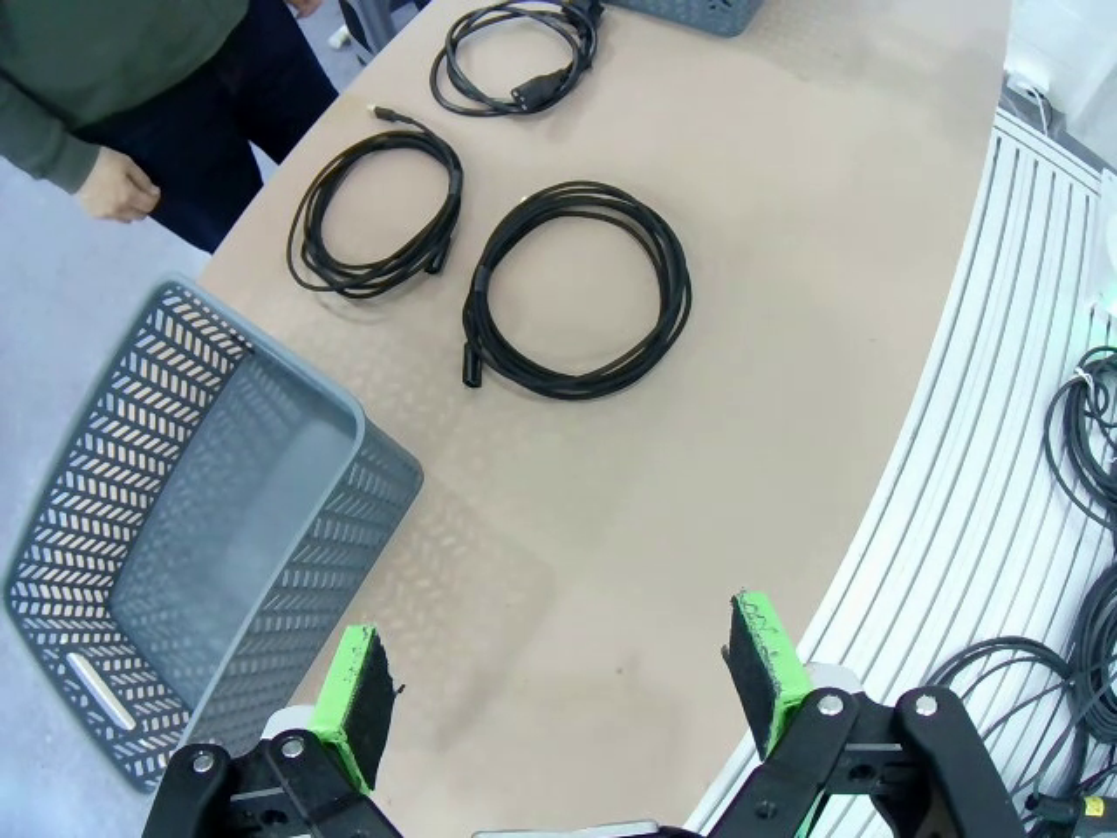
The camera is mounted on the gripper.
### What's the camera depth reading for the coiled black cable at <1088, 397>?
53 cm or so.

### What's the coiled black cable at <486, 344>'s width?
Looks like 16 cm.

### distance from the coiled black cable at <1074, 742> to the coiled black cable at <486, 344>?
Just about 72 cm.

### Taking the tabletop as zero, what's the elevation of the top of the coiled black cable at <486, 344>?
Its top is 2 cm up.

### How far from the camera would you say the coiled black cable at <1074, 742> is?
Its depth is about 47 cm.

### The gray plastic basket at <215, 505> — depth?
The camera is 45 cm from the gray plastic basket at <215, 505>.

